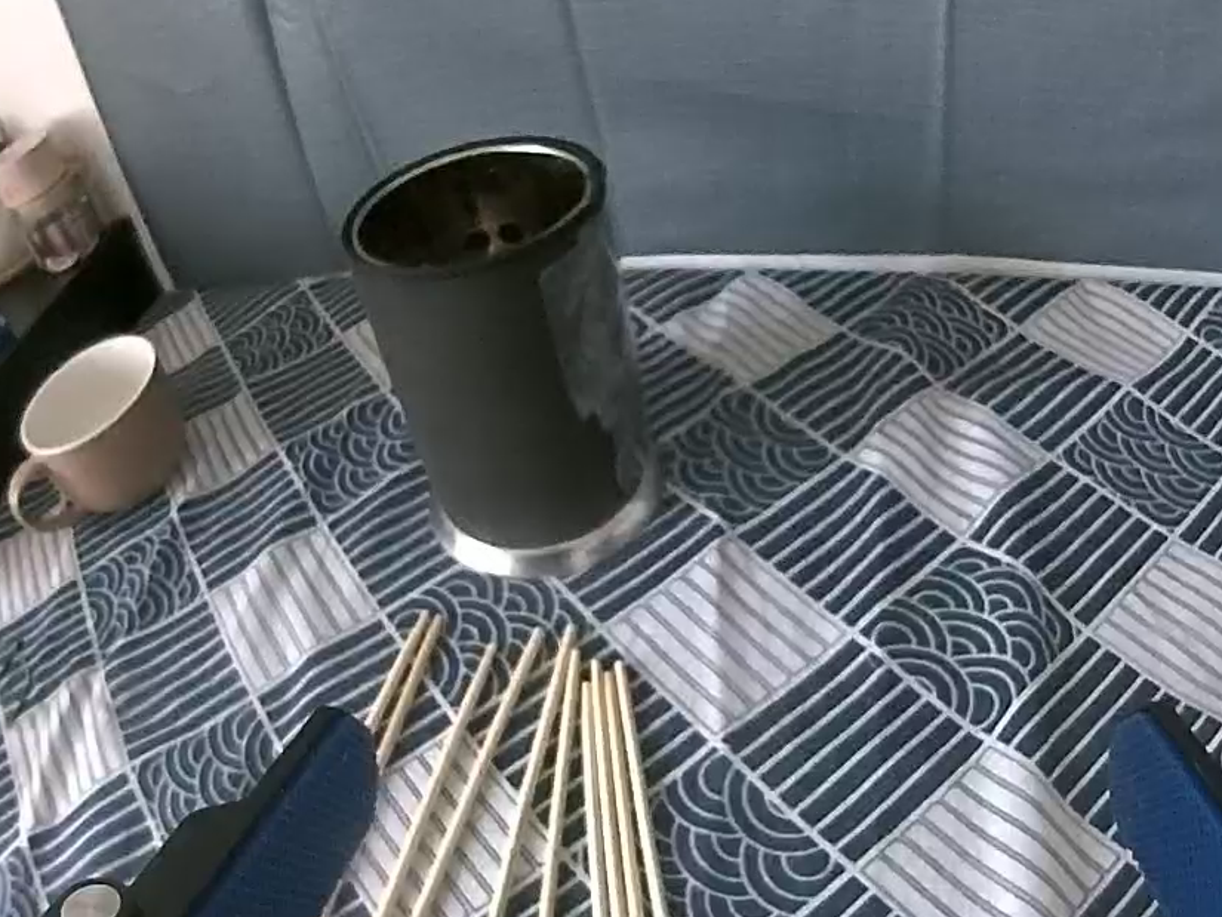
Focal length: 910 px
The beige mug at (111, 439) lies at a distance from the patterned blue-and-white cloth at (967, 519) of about 45.2 cm.
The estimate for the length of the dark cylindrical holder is 19.7 cm.
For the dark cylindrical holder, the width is 10.1 cm.
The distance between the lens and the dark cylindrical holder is 36.5 cm.
